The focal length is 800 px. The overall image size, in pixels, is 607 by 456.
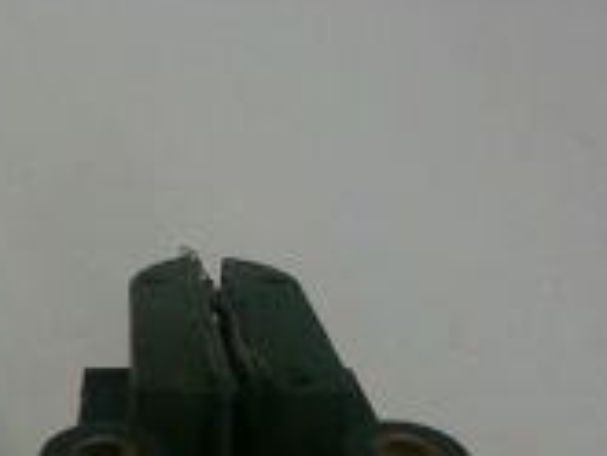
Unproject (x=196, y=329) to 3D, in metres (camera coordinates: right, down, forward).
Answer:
(-0.012, 0.012, 0.091)

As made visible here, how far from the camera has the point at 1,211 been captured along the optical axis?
195mm

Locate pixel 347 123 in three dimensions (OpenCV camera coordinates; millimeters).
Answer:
(12, -32, 258)

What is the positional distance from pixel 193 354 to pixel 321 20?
0.22 meters

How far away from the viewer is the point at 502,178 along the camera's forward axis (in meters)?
0.26

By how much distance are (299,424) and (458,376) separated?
142mm

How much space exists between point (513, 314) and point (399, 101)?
0.261ft

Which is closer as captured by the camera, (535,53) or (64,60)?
(64,60)

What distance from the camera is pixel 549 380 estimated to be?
22.3 centimetres

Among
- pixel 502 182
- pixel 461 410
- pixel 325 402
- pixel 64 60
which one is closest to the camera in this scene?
pixel 325 402

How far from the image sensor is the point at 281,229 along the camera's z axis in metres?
0.22

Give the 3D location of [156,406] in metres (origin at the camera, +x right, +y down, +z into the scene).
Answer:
(-0.015, 0.018, 0.078)

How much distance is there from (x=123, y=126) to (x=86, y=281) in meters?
0.05

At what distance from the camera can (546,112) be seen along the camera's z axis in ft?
0.96

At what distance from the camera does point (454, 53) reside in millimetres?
296

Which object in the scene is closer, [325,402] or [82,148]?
[325,402]

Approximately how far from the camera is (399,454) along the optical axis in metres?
0.08

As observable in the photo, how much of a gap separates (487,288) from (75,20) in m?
0.15

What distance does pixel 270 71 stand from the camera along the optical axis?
26.0 cm

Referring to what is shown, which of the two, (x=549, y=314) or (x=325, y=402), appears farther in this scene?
(x=549, y=314)

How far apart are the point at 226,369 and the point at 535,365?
0.516 feet

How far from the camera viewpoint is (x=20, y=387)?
170mm

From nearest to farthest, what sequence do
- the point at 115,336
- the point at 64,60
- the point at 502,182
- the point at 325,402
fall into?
1. the point at 325,402
2. the point at 115,336
3. the point at 64,60
4. the point at 502,182
